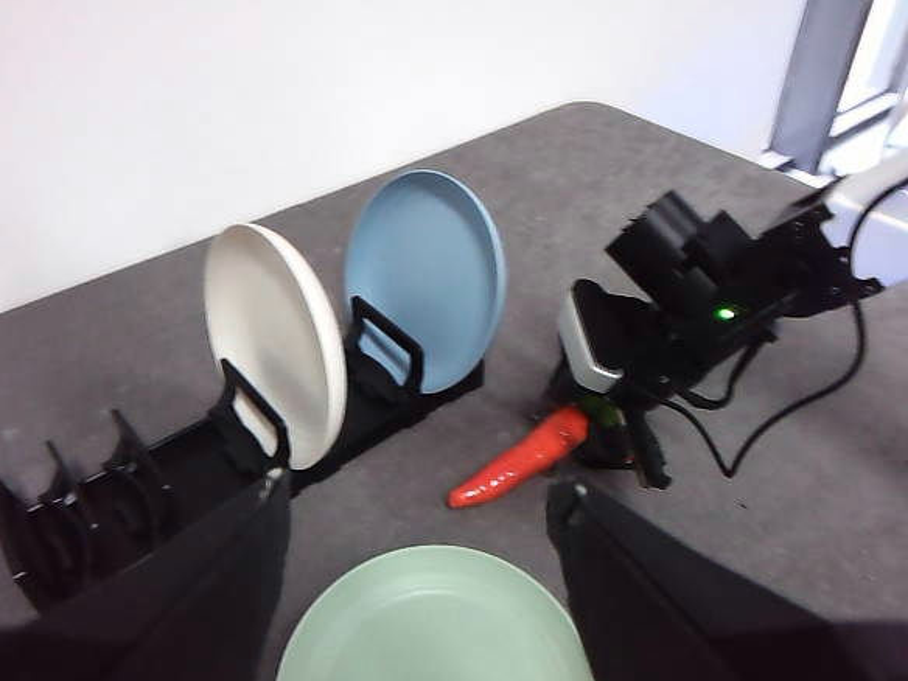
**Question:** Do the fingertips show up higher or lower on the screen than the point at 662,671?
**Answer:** Higher.

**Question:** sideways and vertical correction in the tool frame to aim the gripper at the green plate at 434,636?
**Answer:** 0.9 cm right, 29.0 cm down.

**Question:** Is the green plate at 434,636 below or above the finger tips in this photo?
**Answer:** Below.

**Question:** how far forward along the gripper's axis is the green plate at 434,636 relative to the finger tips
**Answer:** 27.8 cm.

